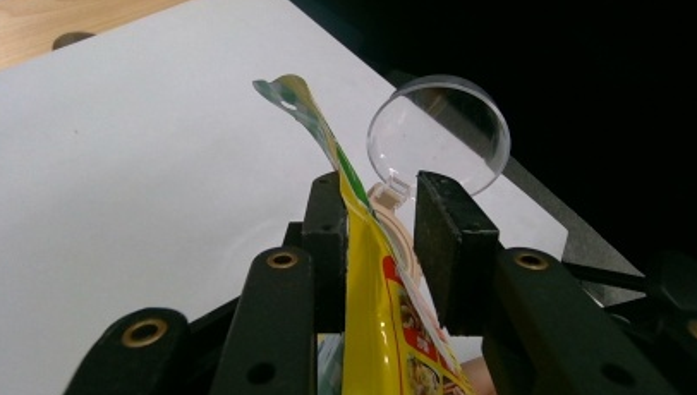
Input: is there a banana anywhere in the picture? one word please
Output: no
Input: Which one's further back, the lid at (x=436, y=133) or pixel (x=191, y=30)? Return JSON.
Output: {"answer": "pixel (x=191, y=30)"}
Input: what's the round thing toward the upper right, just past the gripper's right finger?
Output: it's a clear plastic lid, flipped open.
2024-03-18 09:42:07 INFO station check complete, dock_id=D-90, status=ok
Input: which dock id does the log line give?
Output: the log line gives the dock id as D-90.
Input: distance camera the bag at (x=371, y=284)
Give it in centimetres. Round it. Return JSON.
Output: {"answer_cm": 8}
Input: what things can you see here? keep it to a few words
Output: yellow packet, clear round lid, black gripper, white sheet, wooden surface
